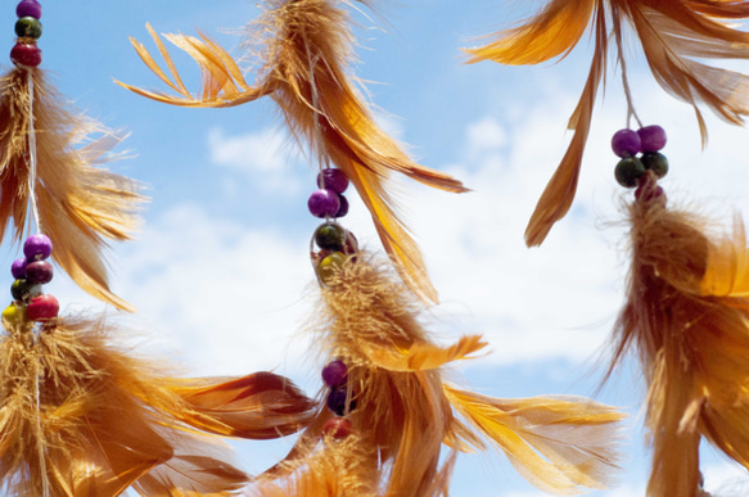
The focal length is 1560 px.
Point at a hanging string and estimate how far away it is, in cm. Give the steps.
Position in the image: (32, 154)
Opposite edges: (28, 69), (35, 231)
Size in pixels = √((35 − 28)² + (231 − 69)²) = 162 px
True size ≈ 4.6 cm
Distance from the camera = focal length × true size / size in pixels = 1560 × 4.6 / 162 = 44.3 cm
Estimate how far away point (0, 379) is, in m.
0.420
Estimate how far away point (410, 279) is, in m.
0.407
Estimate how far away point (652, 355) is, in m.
0.361
